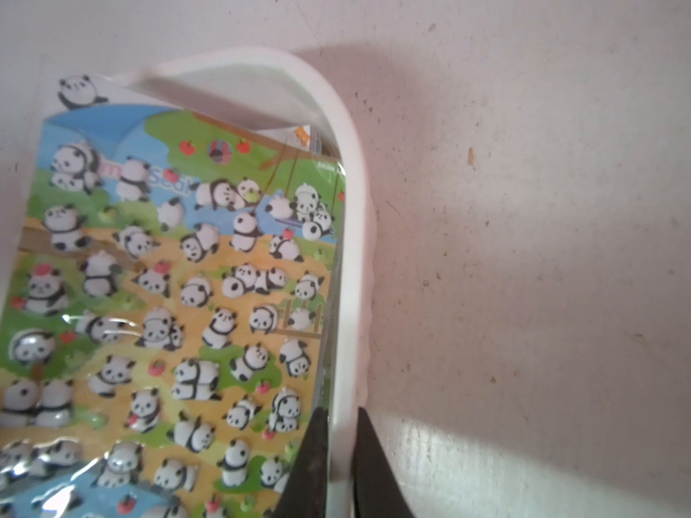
What's the depth of the point at 79,49 in this frame, in inches?
=> 9.3 inches.
What's the z-distance of the panda sheet at 190,291 from the camera, in inches?
=> 4.2 inches.
The point at 301,187 and the point at 406,48: which is further from the camera?
=> The point at 406,48.
